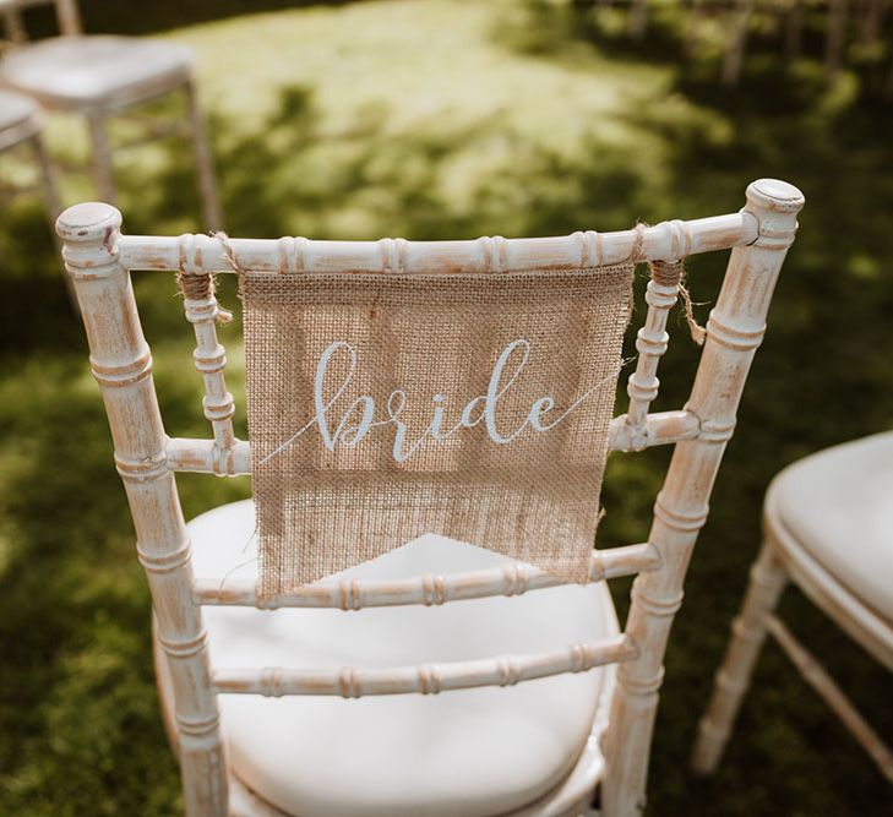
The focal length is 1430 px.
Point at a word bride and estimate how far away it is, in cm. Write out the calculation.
Position in the image: (434, 429)
Opposite edges: (262, 461), (595, 387)
Size in the image = √((595 − 262)² + (461 − 387)²) = 341 px
Real size ≈ 19.6 cm
Depth = focal length × real size ÷ size in the image = 1430 × 19.6 ÷ 341 = 82.2 cm
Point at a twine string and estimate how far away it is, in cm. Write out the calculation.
Position in the image: (678, 281)
Opposite edges: (662, 261), (703, 344)
Size in the image = √((703 − 662)² + (344 − 261)²) = 93 px
Real size ≈ 5.2 cm
Depth = focal length × real size ÷ size in the image = 1430 × 5.2 ÷ 93 = 80.0 cm
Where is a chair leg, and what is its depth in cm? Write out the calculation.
Position in the image: (740, 658)
Opposite edges: (701, 773), (772, 548)
Size in the image = √((772 − 701)² + (773 − 548)²) = 236 px
Real size ≈ 21.7 cm
Depth = focal length × real size ÷ size in the image = 1430 × 21.7 ÷ 236 = 131.5 cm
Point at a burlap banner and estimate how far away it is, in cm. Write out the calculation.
Position in the image: (429, 415)
Opposite edges: (252, 441), (616, 379)
Size in the image = √((616 − 252)² + (441 − 379)²) = 369 px
Real size ≈ 21.3 cm
Depth = focal length × real size ÷ size in the image = 1430 × 21.3 ÷ 369 = 82.5 cm
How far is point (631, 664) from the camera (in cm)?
99.3
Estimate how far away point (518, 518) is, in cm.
88.3
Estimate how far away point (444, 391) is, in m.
0.817
